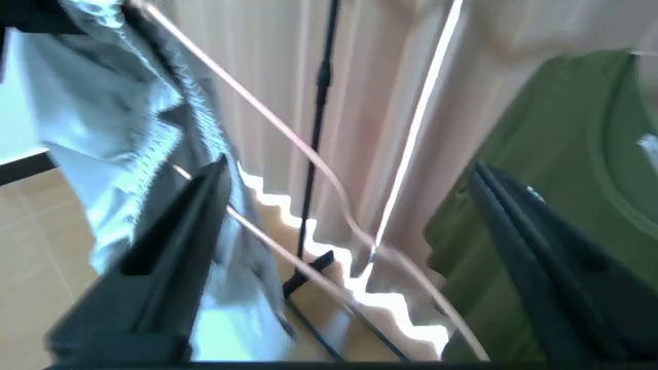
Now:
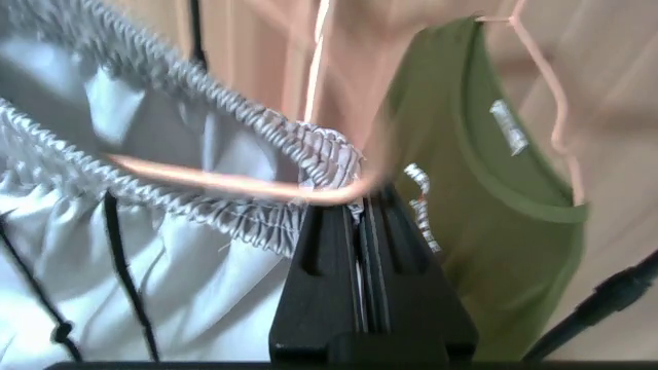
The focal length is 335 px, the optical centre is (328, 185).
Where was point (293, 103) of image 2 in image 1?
[404, 116]
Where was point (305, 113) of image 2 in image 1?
[414, 126]
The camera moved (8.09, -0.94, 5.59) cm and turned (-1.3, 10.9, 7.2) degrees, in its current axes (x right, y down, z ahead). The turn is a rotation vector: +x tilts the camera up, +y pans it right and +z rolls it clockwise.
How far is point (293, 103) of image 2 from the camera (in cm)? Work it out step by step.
Match in image 1: (404, 116)
Lens distortion: small
With the camera's turn undone = (404, 116) rotated by (1.3, -10.9, -7.2) degrees = (330, 105)
Parallax in x = 330 − 293 = 37 px
Pixels from centre = 330 − 328 = 2 px
Depth = (focal length × move right − pixels from centre × move ahead) ÷ parallax = (335 × 8.09 − 2 × 5.59) ÷ 37 = (2710.15 − 11.18) ÷ 37 = 2698.97 ÷ 37 = 72.9 cm
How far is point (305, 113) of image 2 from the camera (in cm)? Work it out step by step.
Match in image 1: (414, 126)
Lens distortion: small
With the camera's turn undone = (414, 126) rotated by (1.3, -10.9, -7.2) degrees = (341, 114)
Parallax in x = 341 − 305 = 36 px
Pixels from centre = 341 − 328 = 13 px
Depth = (focal length × move right − pixels from centre × move ahead) ÷ parallax = (335 × 8.09 − 13 × 5.59) ÷ 36 = (2710.15 − 72.67) ÷ 36 = 2637.48 ÷ 36 = 73.3 cm
